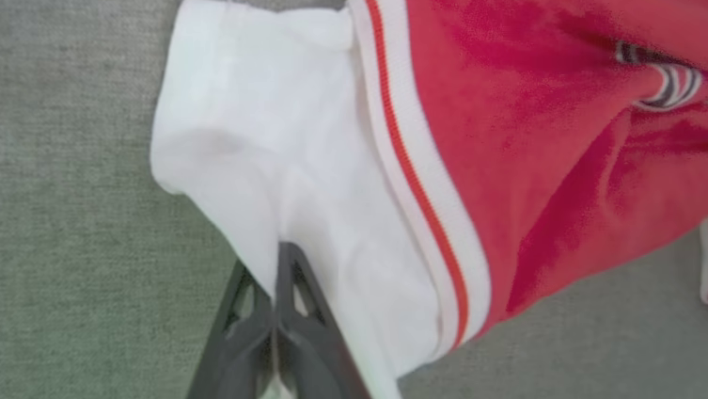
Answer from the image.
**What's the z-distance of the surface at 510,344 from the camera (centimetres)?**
17.6 centimetres

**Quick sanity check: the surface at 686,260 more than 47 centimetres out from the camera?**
no

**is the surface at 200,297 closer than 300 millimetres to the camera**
yes

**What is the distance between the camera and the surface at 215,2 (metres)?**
0.119 metres

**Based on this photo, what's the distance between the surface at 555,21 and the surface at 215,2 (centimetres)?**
9.9 centimetres

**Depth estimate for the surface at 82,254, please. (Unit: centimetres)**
11.2 centimetres

